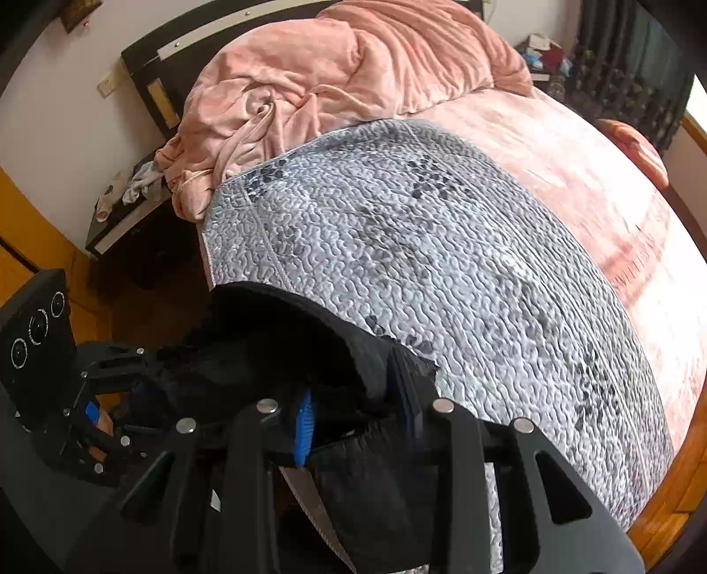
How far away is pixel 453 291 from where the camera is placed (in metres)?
0.477

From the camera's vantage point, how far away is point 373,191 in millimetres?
593

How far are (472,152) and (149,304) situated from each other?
155.0cm

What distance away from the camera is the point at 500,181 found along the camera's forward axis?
0.584m

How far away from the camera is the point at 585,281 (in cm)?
45.0

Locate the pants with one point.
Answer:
[283, 349]

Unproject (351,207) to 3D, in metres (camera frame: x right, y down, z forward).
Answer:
(-0.009, -0.180, 0.578)

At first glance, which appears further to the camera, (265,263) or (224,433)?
(265,263)

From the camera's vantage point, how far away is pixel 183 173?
55.6 cm

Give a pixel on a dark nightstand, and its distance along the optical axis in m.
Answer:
[133,230], 0.836 m

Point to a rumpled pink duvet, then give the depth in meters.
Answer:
(336, 75), 0.566 meters

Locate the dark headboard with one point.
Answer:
(164,53)

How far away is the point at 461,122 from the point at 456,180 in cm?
33.2

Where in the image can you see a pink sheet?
(588, 186)

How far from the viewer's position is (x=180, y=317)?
1.078m

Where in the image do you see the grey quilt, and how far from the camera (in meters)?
[442,274], 0.494 meters

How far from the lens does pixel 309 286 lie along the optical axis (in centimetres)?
51.4

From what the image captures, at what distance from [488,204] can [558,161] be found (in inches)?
16.78

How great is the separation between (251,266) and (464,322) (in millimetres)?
446

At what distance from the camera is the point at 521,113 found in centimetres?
75.4

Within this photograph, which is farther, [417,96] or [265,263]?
[417,96]

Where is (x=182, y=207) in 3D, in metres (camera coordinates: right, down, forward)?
(-0.453, -0.214, 0.582)

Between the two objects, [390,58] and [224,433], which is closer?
[224,433]
